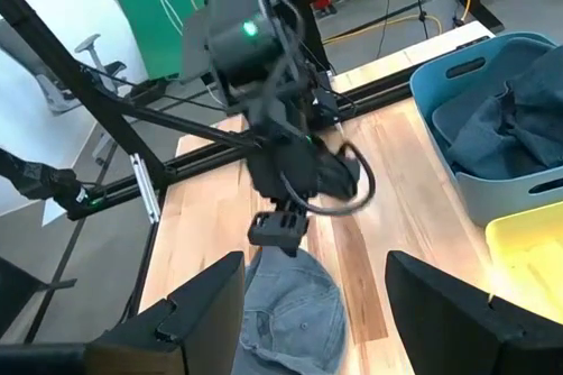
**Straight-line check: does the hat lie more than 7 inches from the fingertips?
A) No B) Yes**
B) Yes

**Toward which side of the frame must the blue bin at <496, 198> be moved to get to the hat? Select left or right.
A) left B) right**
A) left

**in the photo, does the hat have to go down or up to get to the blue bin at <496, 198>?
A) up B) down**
A) up

